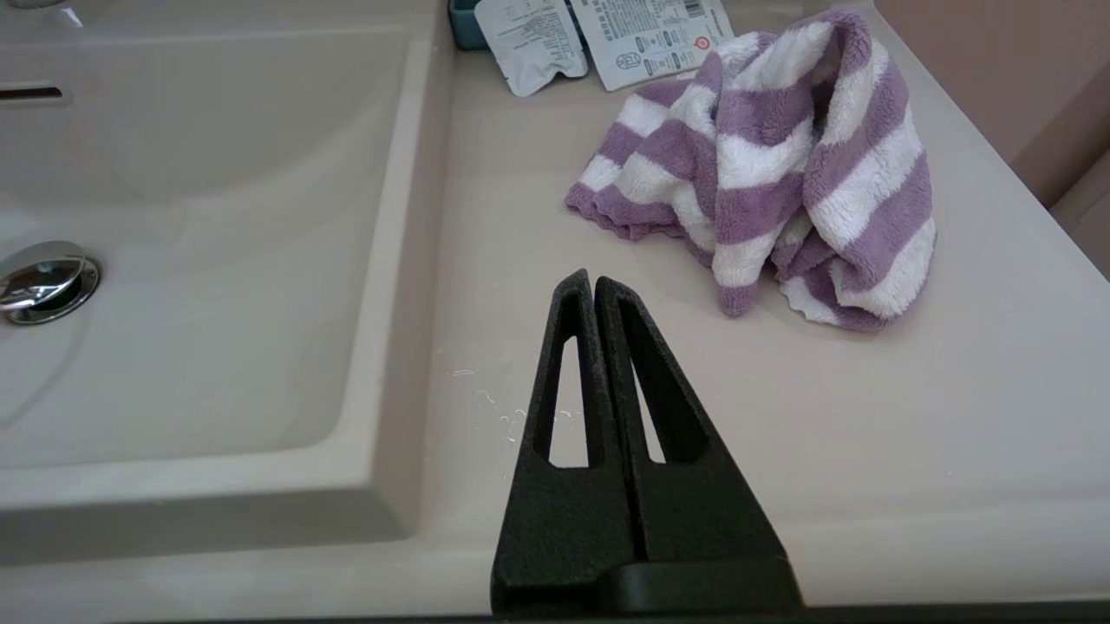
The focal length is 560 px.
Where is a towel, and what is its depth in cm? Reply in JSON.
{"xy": [762, 165], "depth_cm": 26.4}
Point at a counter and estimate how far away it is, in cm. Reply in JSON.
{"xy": [867, 434], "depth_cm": 25.8}
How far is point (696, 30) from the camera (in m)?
0.425
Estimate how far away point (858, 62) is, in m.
0.235
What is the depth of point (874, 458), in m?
0.251
